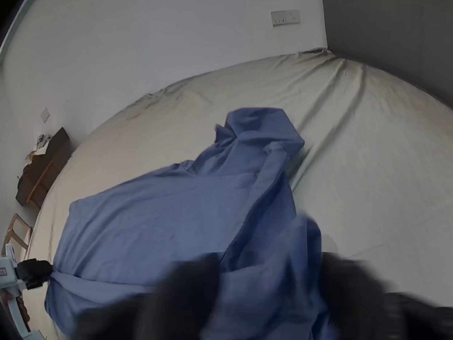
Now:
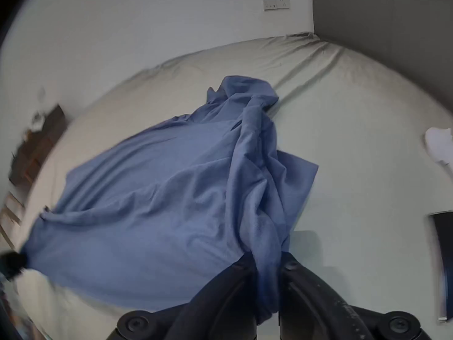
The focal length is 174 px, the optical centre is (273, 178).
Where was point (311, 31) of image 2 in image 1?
[324, 46]
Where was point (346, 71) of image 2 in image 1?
[379, 98]
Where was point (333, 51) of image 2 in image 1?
[355, 71]
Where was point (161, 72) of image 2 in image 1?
[164, 99]
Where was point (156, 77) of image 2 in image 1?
[158, 105]
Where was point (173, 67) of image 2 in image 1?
[176, 92]
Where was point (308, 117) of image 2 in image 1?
[353, 182]
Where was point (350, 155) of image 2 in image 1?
[412, 248]
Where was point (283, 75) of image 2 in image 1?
[307, 109]
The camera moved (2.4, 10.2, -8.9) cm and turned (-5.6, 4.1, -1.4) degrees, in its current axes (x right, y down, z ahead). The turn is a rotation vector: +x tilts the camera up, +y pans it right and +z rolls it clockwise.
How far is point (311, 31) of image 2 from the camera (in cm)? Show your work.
Match in image 1: (324, 46)
Lens distortion: too large to triangulate
Depth by eye ≈ 94.6 cm
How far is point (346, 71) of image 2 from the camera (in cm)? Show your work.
Match in image 1: (379, 98)
Lens distortion: too large to triangulate
Depth by eye ≈ 46.2 cm
